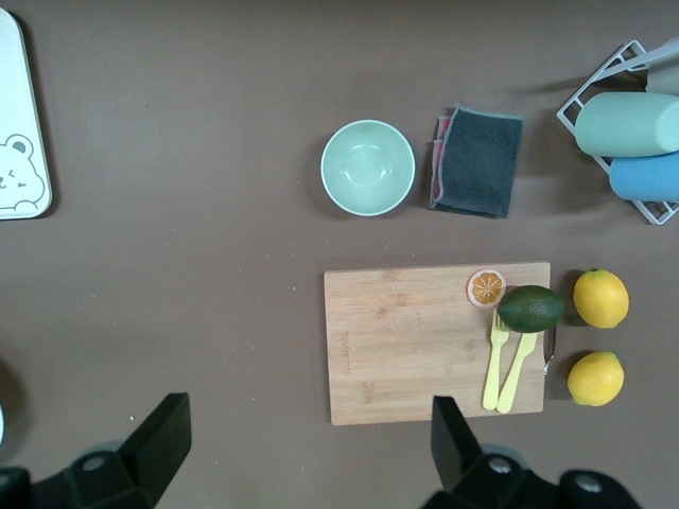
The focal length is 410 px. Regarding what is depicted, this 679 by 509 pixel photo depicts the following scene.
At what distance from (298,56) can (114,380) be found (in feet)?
1.77

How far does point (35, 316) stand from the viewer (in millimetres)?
592

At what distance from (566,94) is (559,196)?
5.51 inches

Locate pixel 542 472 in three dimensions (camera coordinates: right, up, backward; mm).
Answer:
(326, -352, -661)

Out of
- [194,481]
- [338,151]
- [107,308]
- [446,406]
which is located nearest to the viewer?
[446,406]

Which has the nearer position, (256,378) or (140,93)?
(140,93)

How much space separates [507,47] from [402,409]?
53.9 cm

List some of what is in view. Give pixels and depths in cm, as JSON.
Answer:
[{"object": "cutting board", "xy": [435, 341], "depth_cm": 60.4}]

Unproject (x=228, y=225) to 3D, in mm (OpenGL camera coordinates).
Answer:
(-160, 44, -579)

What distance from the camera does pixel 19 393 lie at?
610mm

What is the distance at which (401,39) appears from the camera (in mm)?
546

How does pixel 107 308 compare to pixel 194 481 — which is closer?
pixel 107 308

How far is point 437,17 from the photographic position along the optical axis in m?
0.54

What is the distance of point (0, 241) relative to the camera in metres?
0.57

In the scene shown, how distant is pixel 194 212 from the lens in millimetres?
574

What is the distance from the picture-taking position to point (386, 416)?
624 millimetres

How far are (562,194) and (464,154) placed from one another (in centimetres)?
16.3

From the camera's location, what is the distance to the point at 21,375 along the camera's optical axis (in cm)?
60.6
